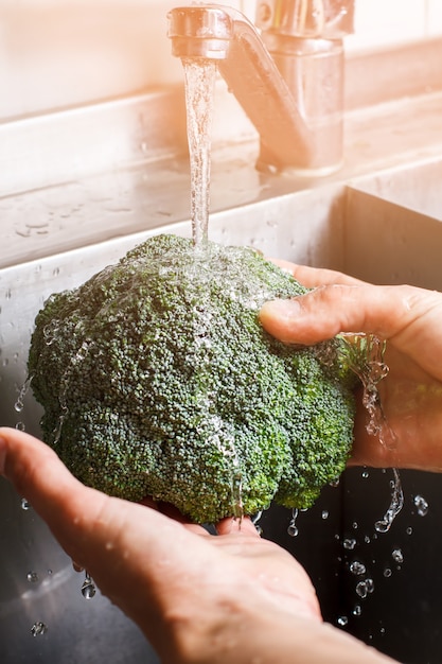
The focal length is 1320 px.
**Question:** Along the viewing direction, how far away is the broccoli?
**Answer:** 613 millimeters

**Question:** Along the viewing direction, how far away is the metal cylinder at 314,93?
**Answer:** 839 millimeters

**Question:** Along the viewing direction, how far away is point 103,394?
**Answer:** 618 millimeters

**Question:** Along the viewing direction, how far away is point 346,545?
**Answer:** 840 millimeters

